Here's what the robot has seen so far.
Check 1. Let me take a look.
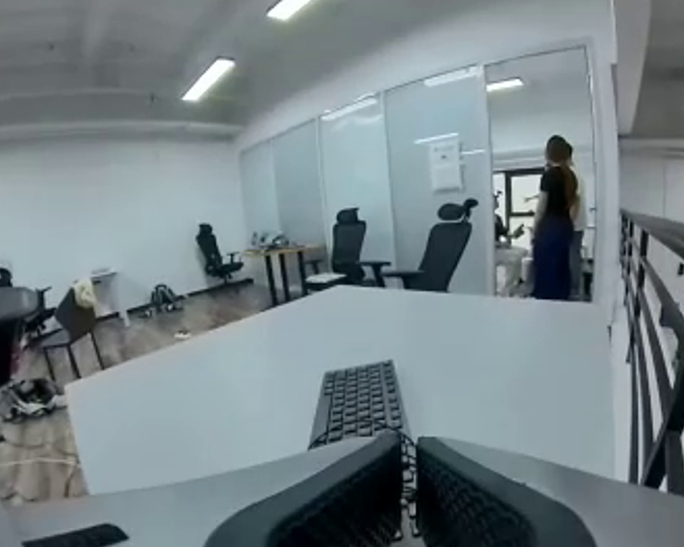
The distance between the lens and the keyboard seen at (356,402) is 1.4 feet.
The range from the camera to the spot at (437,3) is 8.1 feet.
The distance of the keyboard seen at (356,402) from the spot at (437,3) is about 11.9 feet.
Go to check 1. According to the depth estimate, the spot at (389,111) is 10.3 feet from the camera.
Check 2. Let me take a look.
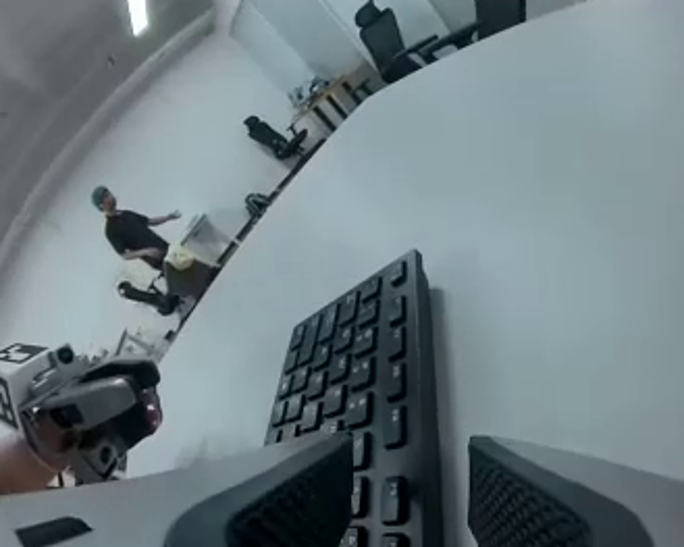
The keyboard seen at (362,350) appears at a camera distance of 0.6 feet.
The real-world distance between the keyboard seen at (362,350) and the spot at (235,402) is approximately 0.7 feet.
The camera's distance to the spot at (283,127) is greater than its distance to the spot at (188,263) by 8.8 feet.
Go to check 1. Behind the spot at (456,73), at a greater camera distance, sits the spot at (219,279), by 10.5 feet.
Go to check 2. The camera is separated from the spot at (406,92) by 1.9 feet.
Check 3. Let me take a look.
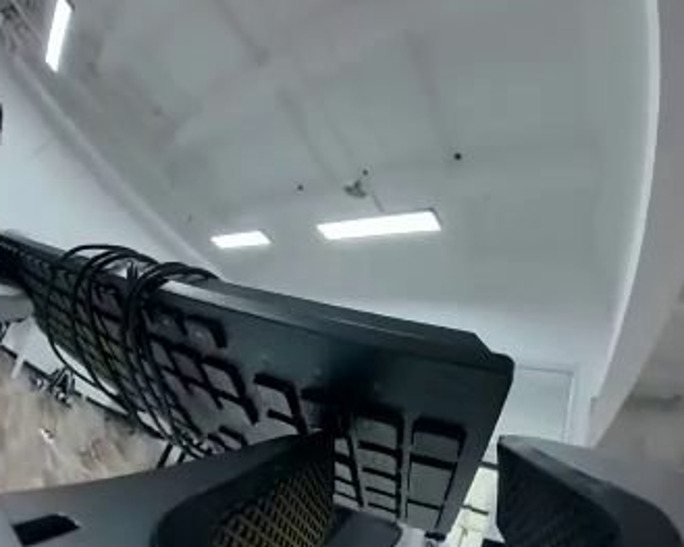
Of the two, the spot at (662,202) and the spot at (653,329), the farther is the spot at (653,329).
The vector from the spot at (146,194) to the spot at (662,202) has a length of 18.7 feet.
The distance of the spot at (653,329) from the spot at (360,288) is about 11.1 feet.
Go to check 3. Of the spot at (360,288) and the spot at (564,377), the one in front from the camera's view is the spot at (564,377).
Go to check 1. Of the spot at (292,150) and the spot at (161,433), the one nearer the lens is the spot at (161,433).
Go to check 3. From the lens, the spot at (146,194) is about 15.0 feet away.
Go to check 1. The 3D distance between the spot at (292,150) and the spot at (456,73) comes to 8.6 feet.
